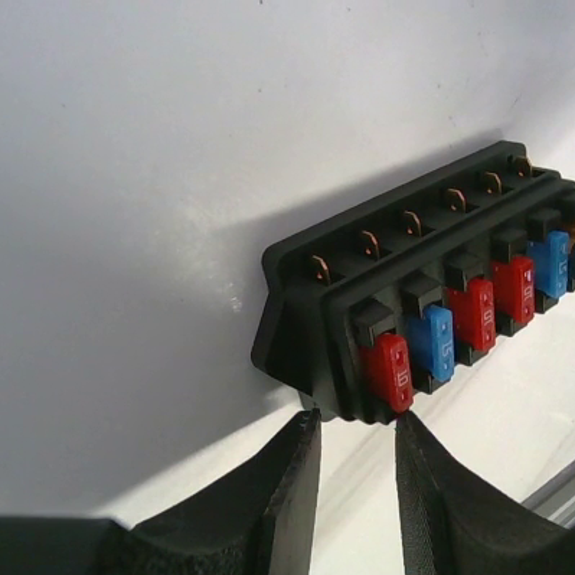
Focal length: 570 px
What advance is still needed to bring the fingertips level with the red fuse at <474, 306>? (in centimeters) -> Roughly 1.4 cm
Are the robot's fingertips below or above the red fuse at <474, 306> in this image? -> Below
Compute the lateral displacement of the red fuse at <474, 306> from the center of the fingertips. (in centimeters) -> 3.5 cm right
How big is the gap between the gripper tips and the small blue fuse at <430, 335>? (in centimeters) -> Roughly 3.6 cm
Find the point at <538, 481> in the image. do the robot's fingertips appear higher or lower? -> Higher
